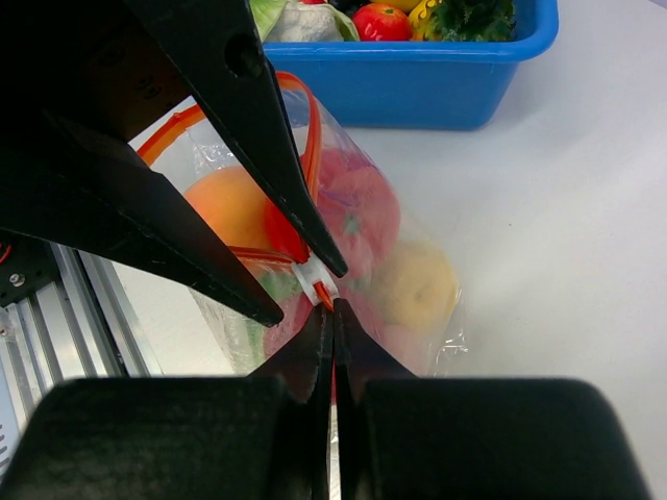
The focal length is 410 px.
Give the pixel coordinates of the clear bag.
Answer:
[422,313]

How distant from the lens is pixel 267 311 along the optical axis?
137 mm

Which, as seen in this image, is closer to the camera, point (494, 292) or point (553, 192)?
point (494, 292)

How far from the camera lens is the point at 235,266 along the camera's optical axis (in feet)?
0.44

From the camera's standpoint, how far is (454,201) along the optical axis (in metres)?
0.41

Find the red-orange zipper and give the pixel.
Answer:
(312, 146)

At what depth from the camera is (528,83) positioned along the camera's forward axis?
1.526 ft

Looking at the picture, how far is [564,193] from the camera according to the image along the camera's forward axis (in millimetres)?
400

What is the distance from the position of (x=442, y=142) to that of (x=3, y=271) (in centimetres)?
49.2

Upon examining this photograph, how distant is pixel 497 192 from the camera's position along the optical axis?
41.1cm

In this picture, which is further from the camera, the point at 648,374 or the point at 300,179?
the point at 648,374

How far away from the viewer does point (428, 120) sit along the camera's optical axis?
1.432 feet

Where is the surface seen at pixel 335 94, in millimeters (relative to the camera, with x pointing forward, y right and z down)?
(411, -3, -162)

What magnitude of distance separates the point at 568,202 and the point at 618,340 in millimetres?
136

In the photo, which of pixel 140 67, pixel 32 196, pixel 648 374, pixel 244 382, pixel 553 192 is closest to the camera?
pixel 244 382

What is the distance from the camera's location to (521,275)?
370 millimetres

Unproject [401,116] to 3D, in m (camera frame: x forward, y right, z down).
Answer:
(0.436, 0.069, -0.148)

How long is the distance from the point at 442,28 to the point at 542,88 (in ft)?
0.55

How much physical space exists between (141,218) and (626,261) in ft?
1.33
